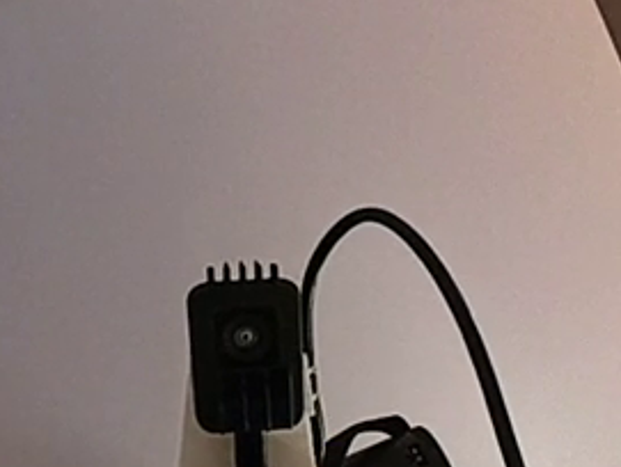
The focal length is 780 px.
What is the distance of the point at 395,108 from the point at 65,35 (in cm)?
35.4

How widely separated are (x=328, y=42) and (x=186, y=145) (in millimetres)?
189

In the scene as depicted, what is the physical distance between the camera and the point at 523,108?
33.11 inches

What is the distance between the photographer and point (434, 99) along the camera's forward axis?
0.821 m

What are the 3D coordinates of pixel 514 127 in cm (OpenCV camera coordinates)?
(22.8, -11.7, 83.6)

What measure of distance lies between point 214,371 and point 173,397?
51.7 cm

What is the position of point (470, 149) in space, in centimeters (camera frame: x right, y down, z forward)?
(17.4, -8.9, 82.3)

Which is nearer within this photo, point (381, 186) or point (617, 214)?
point (381, 186)

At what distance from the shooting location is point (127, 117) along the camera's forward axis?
755mm

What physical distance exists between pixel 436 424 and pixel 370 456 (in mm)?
476

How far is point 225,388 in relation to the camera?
240mm

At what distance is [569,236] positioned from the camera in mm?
835

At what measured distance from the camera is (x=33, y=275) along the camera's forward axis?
720mm

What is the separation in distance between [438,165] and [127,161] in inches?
12.76

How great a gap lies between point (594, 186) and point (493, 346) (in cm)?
22.0

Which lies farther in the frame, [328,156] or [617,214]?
[617,214]

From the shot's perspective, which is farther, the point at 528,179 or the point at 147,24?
the point at 528,179

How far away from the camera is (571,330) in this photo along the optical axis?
82.4 centimetres

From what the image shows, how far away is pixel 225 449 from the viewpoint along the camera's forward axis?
0.253 meters

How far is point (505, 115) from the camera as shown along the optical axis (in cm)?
83.6

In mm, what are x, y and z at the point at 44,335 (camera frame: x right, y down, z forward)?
(-257, 100, 715)
